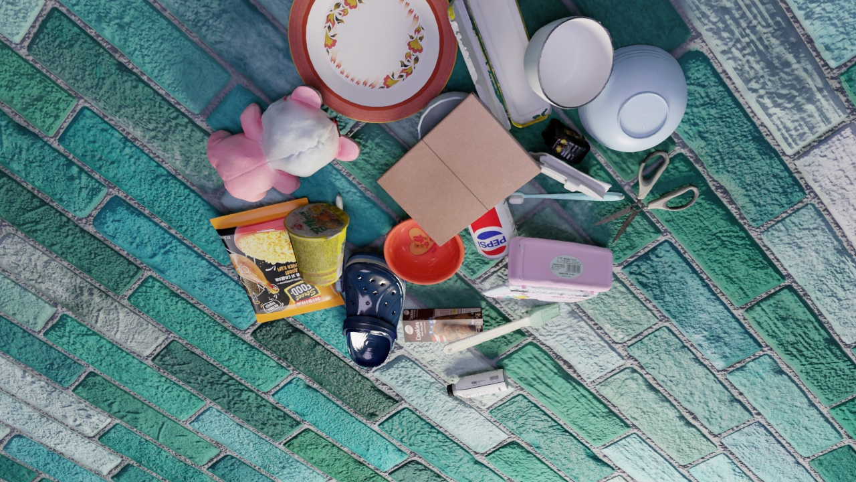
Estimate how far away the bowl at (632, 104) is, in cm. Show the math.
Edges: (578, 108), (686, 108)
Actual size parallel to the image plane ≈ 14.8 cm
Size in the image = 686 − 578 = 108 px
Focal length ≈ 610 px
Distance from the camera = focal length × actual size ÷ size in the image = 610 × 14.8 ÷ 108 = 83.6 cm
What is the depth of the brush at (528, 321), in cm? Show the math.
Edges: (446, 354), (559, 307)
Actual size parallel to the image plane ≈ 21.6 cm
Size in the image = √((559 − 446)² + (354 − 307)²) = 122 px
Distance from the camera = focal length × actual size ÷ size in the image = 610 × 21.6 ÷ 122 = 108.0 cm
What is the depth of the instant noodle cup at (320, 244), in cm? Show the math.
Edges: (316, 202), (316, 286)
Actual size parallel to the image plane ≈ 13.2 cm
Size in the image = 286 − 202 = 84 px
Distance from the camera = focal length × actual size ÷ size in the image = 610 × 13.2 ÷ 84 = 95.9 cm
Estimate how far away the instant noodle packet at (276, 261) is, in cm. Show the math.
Edges: (258, 207), (296, 314)
Actual size parallel to the image plane ≈ 19.3 cm
Size in the image = √((296 − 258)² + (314 − 207)²) = 114 px
Distance from the camera = focal length × actual size ÷ size in the image = 610 × 19.3 ÷ 114 = 103.3 cm
